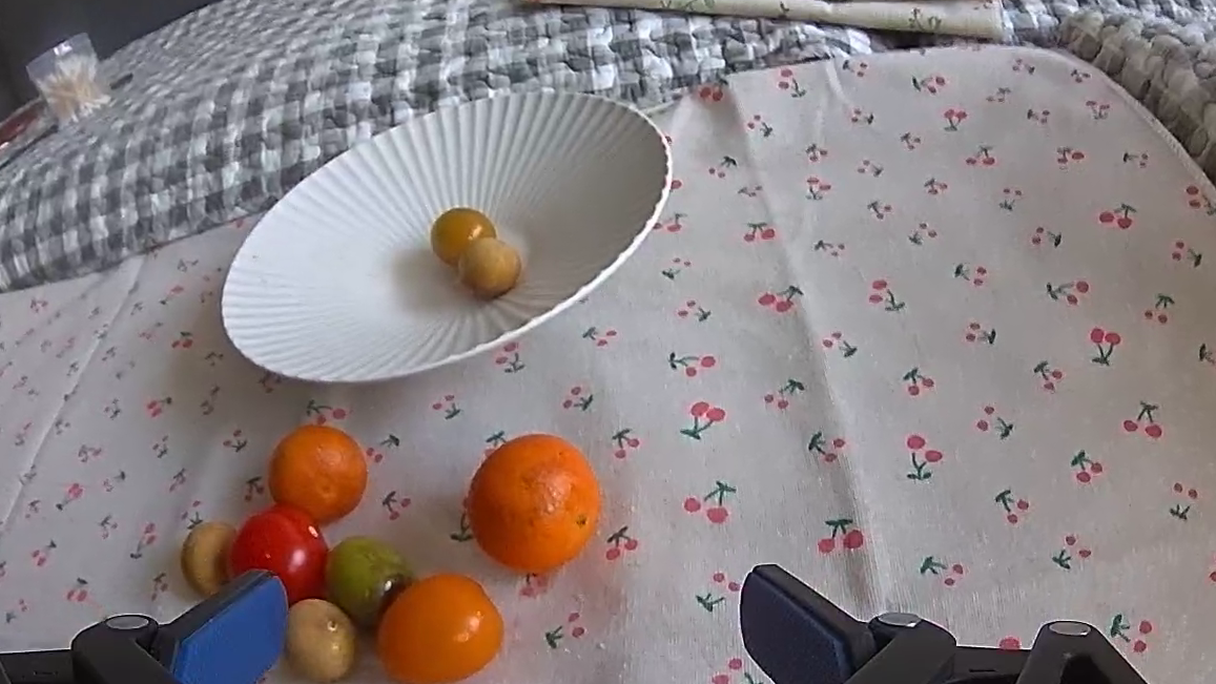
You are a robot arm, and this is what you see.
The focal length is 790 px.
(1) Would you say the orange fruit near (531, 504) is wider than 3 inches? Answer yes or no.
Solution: No
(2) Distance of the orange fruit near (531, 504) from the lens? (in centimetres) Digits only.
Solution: 22.8
